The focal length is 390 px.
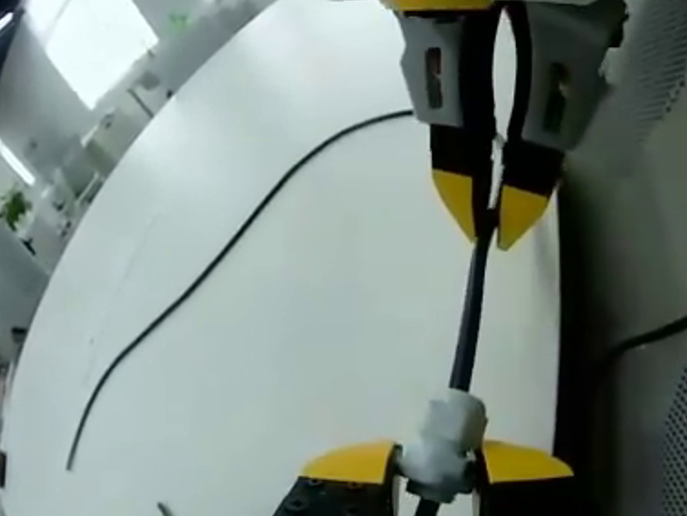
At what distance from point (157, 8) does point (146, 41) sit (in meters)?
0.395

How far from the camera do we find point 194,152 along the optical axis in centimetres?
66.0

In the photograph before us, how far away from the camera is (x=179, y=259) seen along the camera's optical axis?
0.452 meters

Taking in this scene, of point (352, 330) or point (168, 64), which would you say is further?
point (168, 64)

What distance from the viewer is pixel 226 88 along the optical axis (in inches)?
32.86

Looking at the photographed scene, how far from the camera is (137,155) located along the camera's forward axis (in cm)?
94.3

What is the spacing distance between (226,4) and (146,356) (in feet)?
8.456

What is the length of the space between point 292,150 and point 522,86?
370 mm

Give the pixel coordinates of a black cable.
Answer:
(469, 310)

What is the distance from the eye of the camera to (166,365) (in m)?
0.355

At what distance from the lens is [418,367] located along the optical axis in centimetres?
22.5

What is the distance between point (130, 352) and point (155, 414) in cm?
11.6

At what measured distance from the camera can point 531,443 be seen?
6.53 inches

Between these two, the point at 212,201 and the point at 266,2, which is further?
the point at 266,2

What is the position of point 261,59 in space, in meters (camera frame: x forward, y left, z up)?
(0.851, 0.224, 0.481)

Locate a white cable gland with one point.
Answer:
[445, 440]

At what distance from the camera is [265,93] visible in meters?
0.653

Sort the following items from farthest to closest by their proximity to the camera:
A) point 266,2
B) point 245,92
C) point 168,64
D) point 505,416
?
point 266,2
point 168,64
point 245,92
point 505,416

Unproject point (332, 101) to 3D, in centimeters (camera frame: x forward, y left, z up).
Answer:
(49.5, 2.2, 21.1)
